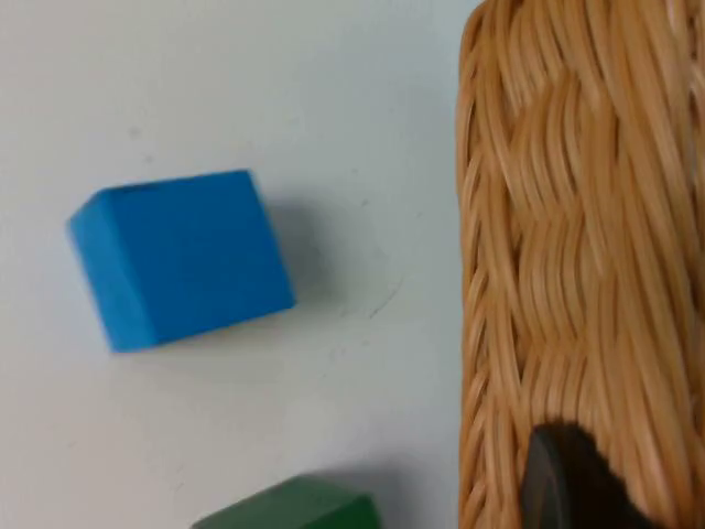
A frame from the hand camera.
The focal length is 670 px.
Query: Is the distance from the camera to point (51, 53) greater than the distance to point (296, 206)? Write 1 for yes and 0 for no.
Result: 0
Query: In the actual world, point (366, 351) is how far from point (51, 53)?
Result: 17.3 centimeters
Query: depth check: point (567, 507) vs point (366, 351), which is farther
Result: Point (366, 351)
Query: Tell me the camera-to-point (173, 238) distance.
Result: 21.0 centimeters
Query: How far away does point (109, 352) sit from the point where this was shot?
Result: 24.3 centimeters
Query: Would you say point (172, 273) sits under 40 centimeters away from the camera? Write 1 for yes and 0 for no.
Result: 1
